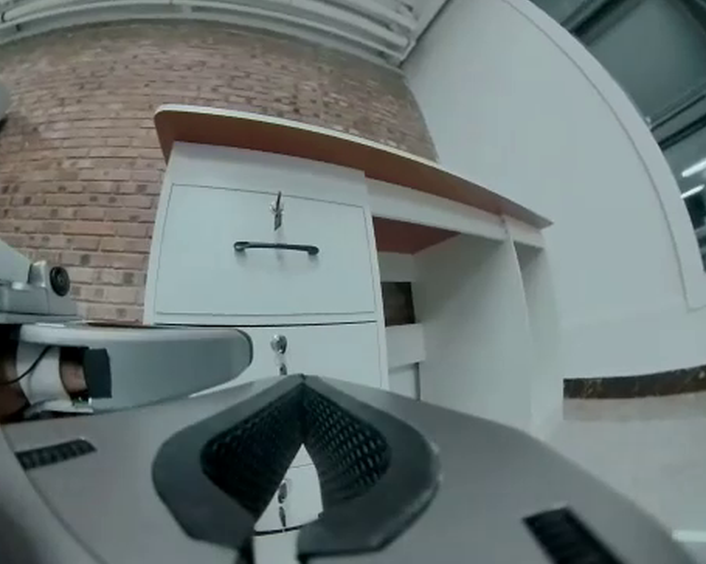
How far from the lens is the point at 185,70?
2.509 ft

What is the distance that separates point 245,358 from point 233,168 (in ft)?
0.994

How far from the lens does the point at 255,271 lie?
28.3cm

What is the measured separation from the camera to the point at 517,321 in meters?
0.632

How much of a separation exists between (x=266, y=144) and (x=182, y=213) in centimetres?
16.6

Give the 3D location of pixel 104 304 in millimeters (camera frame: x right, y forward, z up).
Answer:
(-812, 514, -95)

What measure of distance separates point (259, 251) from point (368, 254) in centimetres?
17.1

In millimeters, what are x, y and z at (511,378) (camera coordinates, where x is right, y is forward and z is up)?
(476, 633, -288)

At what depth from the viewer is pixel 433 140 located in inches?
62.81

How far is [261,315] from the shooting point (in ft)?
0.913

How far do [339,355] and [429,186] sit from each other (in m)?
0.400

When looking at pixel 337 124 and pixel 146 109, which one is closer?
pixel 146 109

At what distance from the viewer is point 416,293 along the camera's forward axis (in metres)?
0.997

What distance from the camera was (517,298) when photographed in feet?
2.080

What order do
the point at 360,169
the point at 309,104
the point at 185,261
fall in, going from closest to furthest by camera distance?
1. the point at 185,261
2. the point at 360,169
3. the point at 309,104

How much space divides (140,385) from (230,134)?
1.123 ft

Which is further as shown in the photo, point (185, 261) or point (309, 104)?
point (309, 104)

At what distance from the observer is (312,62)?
3.997ft

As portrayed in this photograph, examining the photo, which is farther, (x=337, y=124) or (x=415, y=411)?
(x=337, y=124)

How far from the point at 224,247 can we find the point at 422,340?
2.849 feet

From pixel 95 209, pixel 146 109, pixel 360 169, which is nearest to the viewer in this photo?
pixel 360 169

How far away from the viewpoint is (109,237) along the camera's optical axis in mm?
545

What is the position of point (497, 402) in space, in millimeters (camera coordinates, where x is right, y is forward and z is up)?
(460, 664, -375)
